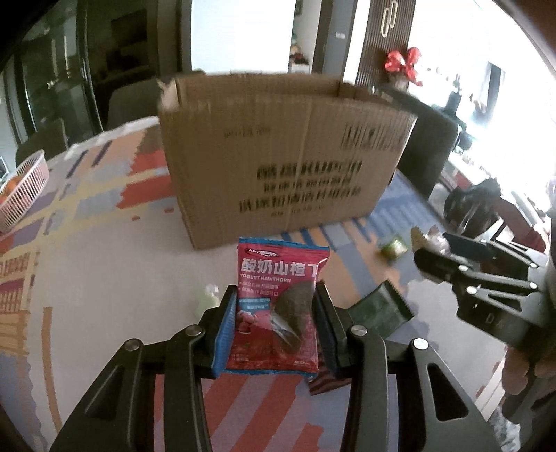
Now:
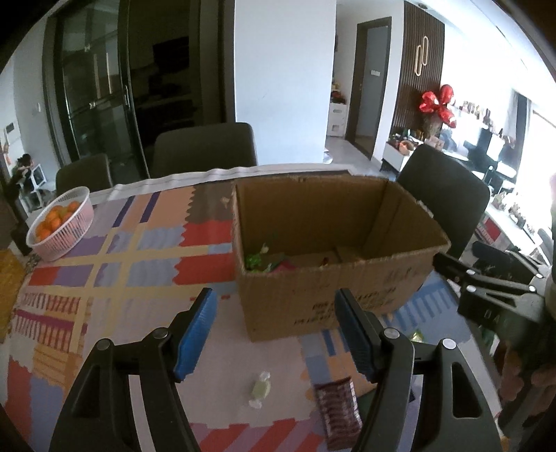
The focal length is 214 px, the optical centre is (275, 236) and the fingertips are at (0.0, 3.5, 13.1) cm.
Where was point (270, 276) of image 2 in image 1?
[194, 111]
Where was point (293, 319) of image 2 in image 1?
[236, 198]
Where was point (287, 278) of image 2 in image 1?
[214, 108]
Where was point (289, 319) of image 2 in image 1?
[231, 197]
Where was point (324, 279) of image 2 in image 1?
[260, 113]
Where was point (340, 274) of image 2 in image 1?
[280, 111]
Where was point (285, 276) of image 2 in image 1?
[211, 105]
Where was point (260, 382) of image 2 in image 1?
[206, 297]
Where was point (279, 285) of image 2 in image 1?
[205, 121]
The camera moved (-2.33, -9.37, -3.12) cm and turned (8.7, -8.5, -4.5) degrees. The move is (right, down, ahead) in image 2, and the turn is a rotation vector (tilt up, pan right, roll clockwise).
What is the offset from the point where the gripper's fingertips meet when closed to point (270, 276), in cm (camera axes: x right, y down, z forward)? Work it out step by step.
Same point in image 1: (194, 111)
Lens distortion: too large to triangulate
Depth by eye: about 15.4 cm
Right of the camera = (x - centre x) * depth / focal length = (270 - 275) * 15.4 / 214 = -0.4 cm
Down from the camera = (y - centre y) * depth / focal length = (276 - 236) * 15.4 / 214 = 2.9 cm
Offset = (right, down, depth) - fingertips = (-0.4, 2.9, 15.4) - (0.0, 3.5, 13.1) = (-0.4, -0.6, 2.3) cm
Would the fingertips close on that exact spot? no
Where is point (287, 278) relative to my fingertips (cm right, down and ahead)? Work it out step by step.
Same point in image 1: (214, 108)
Lens distortion: too large to triangulate
Depth by eye: about 15.8 cm
Right of the camera = (x - centre x) * depth / focal length = (287 - 275) * 15.8 / 214 = 0.9 cm
Down from the camera = (y - centre y) * depth / focal length = (278 - 236) * 15.8 / 214 = 3.1 cm
Offset = (right, down, depth) - fingertips = (0.9, 3.1, 15.8) - (0.0, 3.5, 13.1) = (0.9, -0.4, 2.7) cm
Would the fingertips close on that exact spot? no
